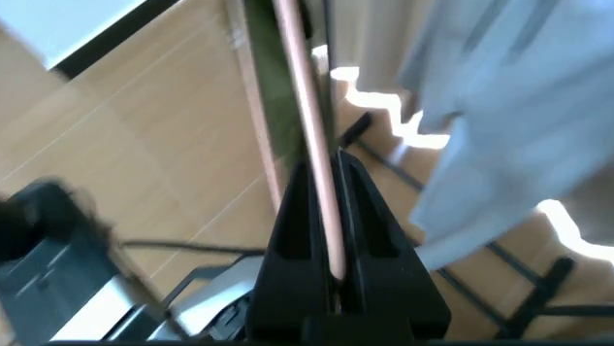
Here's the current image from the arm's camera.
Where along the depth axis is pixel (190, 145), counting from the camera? 133.9 centimeters.
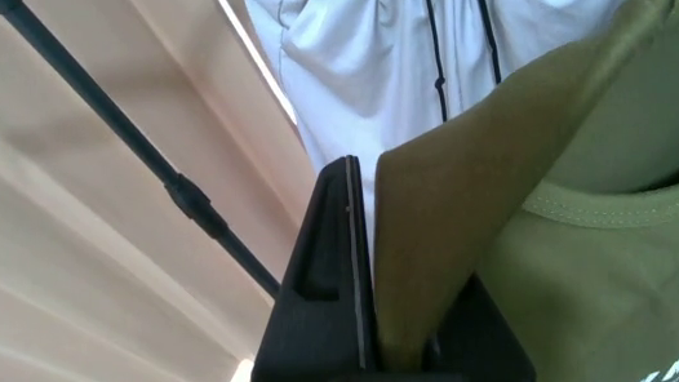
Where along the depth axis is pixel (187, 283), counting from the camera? 93.0 centimeters.
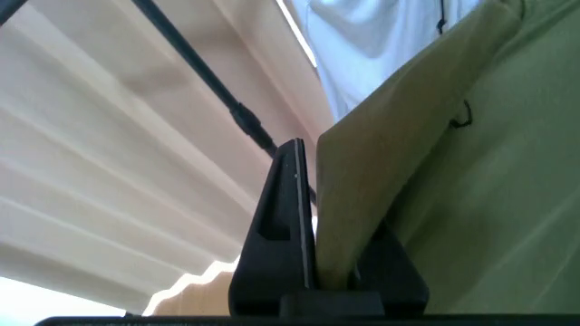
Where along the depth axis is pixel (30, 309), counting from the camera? 125.2 centimeters.
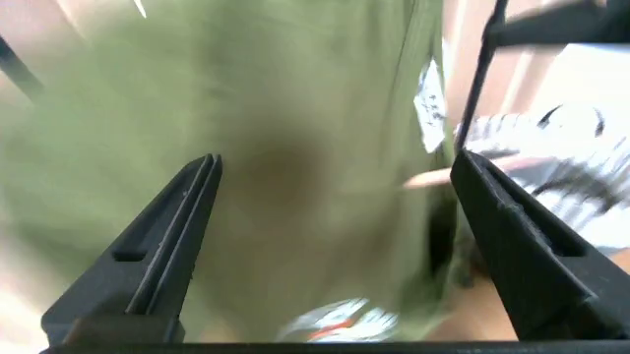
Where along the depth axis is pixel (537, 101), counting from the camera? 132.5 centimeters.
